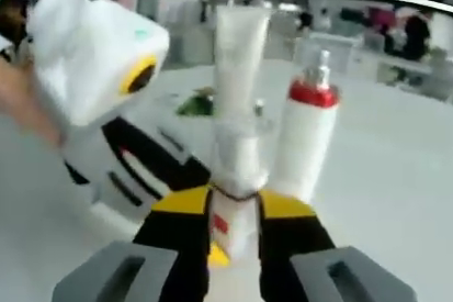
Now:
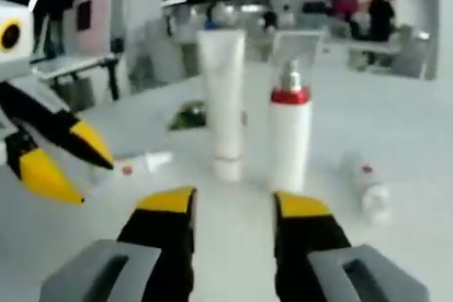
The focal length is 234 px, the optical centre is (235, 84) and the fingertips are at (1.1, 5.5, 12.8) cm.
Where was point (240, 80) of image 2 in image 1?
[257, 66]
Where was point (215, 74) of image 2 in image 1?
[230, 55]
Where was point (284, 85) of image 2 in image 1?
[308, 79]
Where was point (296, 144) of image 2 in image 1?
[312, 149]
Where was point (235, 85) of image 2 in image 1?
[250, 70]
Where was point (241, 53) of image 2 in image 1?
[262, 38]
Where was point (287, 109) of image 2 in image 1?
[308, 109]
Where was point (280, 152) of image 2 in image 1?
[293, 153]
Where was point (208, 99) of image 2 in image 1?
[219, 82]
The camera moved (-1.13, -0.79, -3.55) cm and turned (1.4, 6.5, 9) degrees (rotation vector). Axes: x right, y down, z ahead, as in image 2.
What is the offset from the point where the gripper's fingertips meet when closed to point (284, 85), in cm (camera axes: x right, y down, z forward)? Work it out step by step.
In image 1: (308, 79)
Lens distortion: small
Without the rotation = (308, 79) rotated by (-1.4, -6.5, -9) degrees = (279, 76)
Disparity in y = 76 - 85 = -9 px, too small to triangulate
Estimated depth ≈ 22.0 cm
Right of the camera = (x - centre x) * depth / focal length = (284 - 235) * 22.0 / 234 = 4.6 cm
Down from the camera = (y - centre y) * depth / focal length = (85 - 84) * 22.0 / 234 = 0.1 cm
Offset = (right, down, depth) - fingertips = (4.6, 0.1, 22.0) - (1.1, 5.5, 12.8) = (3.5, -5.4, 9.2) cm
Would the fingertips close on that exact spot? no
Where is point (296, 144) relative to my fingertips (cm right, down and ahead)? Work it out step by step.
In image 1: (312, 149)
Lens distortion: small
Without the rotation = (312, 149) rotated by (-1.4, -6.5, -9) degrees = (293, 142)
Disparity in x = 293 - 296 = -3 px, too small to triangulate
Estimated depth ≈ 22.2 cm
Right of the camera ≈ 6.1 cm
Down from the camera ≈ 6.0 cm
Offset = (right, down, depth) - fingertips = (6.1, 6.0, 22.2) - (1.1, 5.5, 12.8) = (5.0, 0.5, 9.4) cm
Would the fingertips close on that exact spot? no
